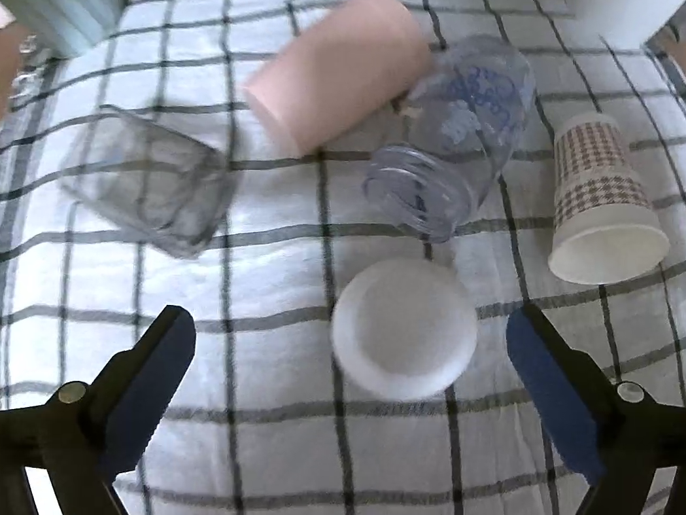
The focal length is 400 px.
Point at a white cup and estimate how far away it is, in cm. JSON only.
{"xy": [404, 333], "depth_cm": 15.4}
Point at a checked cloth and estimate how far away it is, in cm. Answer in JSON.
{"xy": [280, 484], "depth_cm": 17.5}
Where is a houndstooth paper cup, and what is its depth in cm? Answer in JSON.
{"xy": [625, 242], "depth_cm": 19.3}
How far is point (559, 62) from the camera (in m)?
0.307
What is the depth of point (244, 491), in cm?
17.2
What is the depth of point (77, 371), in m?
0.195
